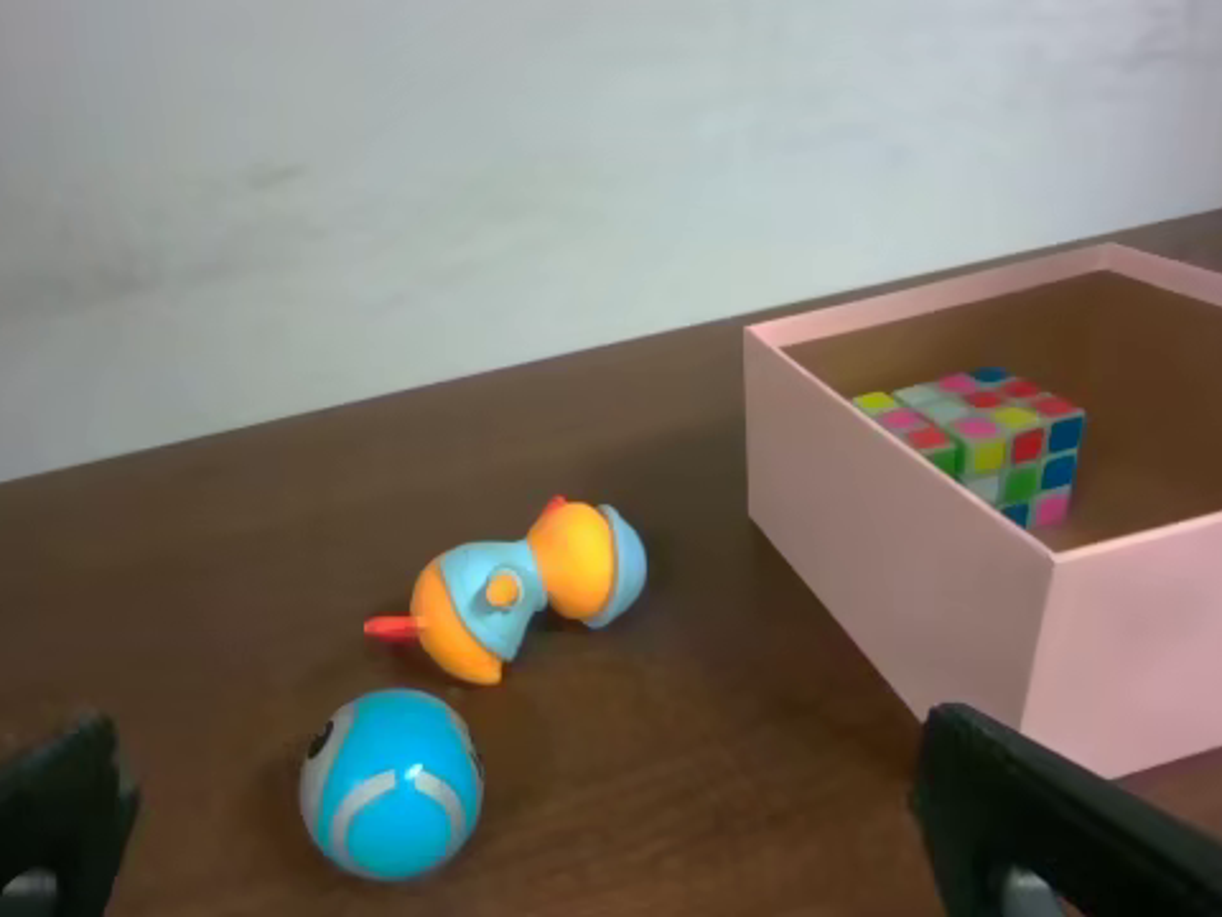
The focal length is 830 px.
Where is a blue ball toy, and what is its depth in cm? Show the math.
Pixel: (393, 767)
Edge pixels: (301, 785), (479, 785)
Span in the image = 479 - 301 = 178 px
Actual span ~ 5.6 cm
Distance = focal length * actual span / span in the image = 830 * 5.6 / 178 = 26.1 cm
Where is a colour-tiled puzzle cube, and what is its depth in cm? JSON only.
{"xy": [994, 429], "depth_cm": 34.8}
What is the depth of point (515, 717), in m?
0.33
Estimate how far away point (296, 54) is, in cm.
51.3
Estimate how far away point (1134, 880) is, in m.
0.06
